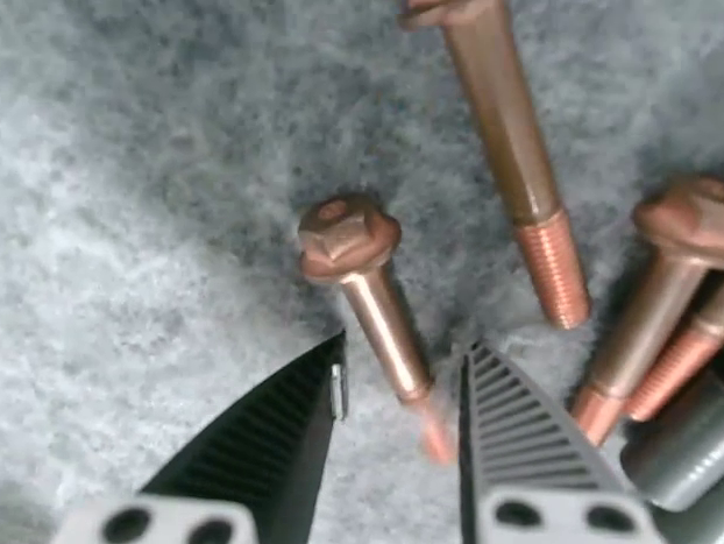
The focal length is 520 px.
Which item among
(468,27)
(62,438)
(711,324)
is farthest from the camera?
(62,438)

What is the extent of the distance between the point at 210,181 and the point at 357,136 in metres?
0.03

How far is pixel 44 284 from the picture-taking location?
0.370 ft

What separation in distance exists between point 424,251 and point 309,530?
59 millimetres

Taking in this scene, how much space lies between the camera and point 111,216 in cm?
10.2

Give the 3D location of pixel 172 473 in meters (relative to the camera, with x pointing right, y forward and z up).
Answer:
(-0.031, 0.086, -0.033)

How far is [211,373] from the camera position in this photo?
120 mm

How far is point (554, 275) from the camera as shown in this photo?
0.321ft

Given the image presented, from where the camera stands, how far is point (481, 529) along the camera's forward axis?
0.233 feet

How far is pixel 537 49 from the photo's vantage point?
8.0 centimetres

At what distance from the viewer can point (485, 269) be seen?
0.10 metres

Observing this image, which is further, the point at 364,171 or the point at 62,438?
the point at 62,438

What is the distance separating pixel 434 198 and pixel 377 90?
0.070 ft

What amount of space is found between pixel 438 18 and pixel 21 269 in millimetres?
96

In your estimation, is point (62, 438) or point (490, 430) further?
point (62, 438)

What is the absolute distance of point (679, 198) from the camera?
0.09 m

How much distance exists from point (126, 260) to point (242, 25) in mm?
53

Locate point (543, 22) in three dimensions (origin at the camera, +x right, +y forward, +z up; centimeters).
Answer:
(2.7, 7.9, 3.7)

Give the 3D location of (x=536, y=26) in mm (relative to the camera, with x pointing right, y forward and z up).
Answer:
(26, 79, 37)

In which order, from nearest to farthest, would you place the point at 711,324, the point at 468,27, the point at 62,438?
the point at 468,27
the point at 711,324
the point at 62,438

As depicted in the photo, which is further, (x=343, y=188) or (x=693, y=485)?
(x=693, y=485)

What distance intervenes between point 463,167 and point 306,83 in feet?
0.10

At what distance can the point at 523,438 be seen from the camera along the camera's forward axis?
8.9 cm
